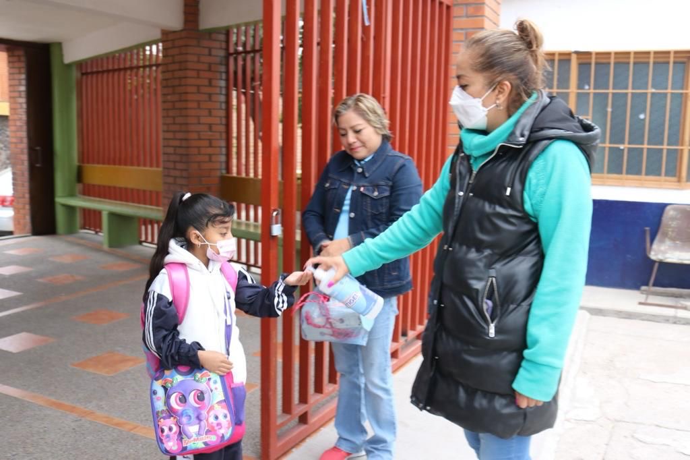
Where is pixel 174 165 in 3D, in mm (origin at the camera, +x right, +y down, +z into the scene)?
(-2113, -796, 7746)

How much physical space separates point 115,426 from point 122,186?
6447 millimetres

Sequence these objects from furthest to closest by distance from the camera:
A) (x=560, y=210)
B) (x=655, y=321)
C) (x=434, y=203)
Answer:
(x=655, y=321)
(x=434, y=203)
(x=560, y=210)

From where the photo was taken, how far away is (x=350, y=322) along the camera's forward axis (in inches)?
109

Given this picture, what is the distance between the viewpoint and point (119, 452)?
10.5 feet

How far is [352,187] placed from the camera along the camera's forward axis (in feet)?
9.70

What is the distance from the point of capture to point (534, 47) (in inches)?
74.2

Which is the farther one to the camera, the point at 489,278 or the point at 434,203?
the point at 434,203

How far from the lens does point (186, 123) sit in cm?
755

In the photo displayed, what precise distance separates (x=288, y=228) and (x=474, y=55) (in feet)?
5.06

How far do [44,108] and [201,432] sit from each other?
9.34 m

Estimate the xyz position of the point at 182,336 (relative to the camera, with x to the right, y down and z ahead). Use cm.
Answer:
(-58, 38, 223)

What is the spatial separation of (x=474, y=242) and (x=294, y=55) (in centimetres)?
159

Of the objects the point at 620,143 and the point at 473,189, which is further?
the point at 620,143

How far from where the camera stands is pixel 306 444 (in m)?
3.31

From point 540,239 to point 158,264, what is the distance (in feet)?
4.40

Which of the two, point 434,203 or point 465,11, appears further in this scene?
point 465,11

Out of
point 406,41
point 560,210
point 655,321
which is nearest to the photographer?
point 560,210

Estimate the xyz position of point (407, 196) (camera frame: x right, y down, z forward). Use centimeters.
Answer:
(29, -16, 292)

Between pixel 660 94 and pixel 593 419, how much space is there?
464 centimetres

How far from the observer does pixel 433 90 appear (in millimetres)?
4699

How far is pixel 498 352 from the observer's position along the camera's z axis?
5.96 feet

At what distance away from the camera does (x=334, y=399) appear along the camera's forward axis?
3.78m
